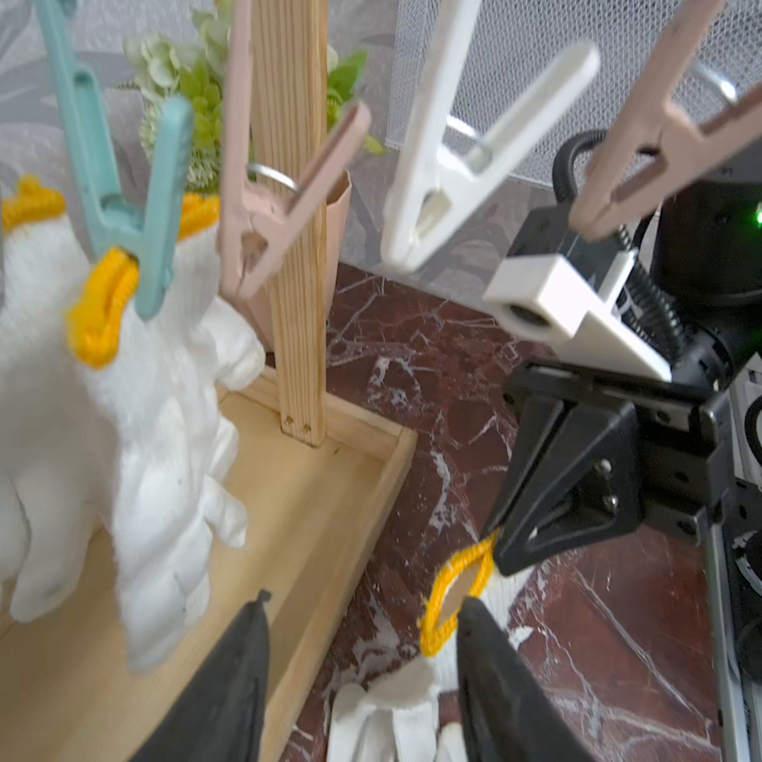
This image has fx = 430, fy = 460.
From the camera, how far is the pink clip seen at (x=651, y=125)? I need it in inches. 3.8 inches
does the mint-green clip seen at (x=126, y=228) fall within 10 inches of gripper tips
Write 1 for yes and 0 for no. 1
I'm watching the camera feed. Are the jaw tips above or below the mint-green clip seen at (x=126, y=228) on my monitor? below
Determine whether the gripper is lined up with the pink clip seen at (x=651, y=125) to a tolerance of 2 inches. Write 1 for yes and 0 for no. 0
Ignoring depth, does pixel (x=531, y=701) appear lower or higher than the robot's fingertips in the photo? lower
